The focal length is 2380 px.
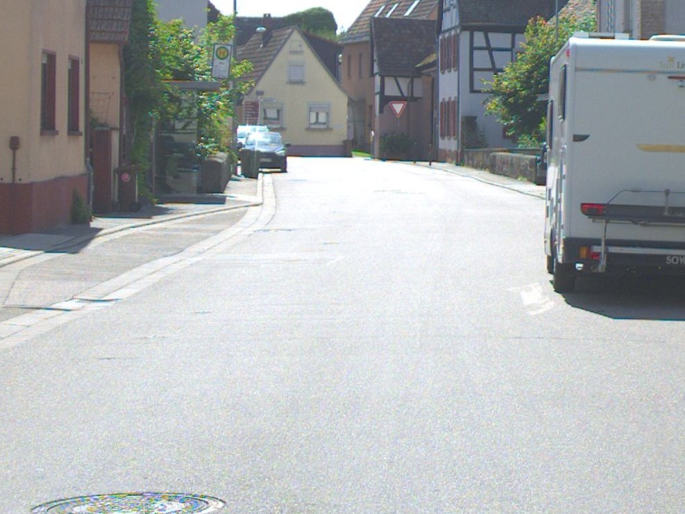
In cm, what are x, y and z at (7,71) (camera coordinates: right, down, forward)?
(-522, -288, 3712)

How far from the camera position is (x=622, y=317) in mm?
21946

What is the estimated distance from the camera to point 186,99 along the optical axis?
5141cm

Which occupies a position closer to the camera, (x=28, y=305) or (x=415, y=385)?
(x=415, y=385)

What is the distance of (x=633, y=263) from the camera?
2368cm

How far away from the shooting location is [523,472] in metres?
11.3

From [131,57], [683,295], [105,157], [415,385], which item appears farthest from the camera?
[131,57]

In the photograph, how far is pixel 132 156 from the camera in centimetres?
4775

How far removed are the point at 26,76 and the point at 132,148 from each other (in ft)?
34.8

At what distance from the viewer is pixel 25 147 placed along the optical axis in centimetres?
3721

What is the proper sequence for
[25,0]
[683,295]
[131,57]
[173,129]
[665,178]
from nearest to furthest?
[665,178], [683,295], [25,0], [131,57], [173,129]

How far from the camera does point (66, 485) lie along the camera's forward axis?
11.0 meters

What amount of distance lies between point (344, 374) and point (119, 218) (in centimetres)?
2776

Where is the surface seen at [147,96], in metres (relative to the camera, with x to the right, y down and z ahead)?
(-4.05, -3.29, 49.29)

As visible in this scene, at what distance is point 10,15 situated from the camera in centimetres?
3706

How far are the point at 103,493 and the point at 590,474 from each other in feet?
7.67

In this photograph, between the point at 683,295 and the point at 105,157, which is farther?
the point at 105,157

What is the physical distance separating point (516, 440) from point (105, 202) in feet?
98.5

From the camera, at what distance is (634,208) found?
76.5 feet

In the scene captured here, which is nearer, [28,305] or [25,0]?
[28,305]

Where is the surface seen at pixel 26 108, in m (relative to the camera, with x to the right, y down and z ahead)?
(-4.93, -2.31, 37.16)

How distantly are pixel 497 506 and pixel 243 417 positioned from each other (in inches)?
144

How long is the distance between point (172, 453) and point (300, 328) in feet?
28.1
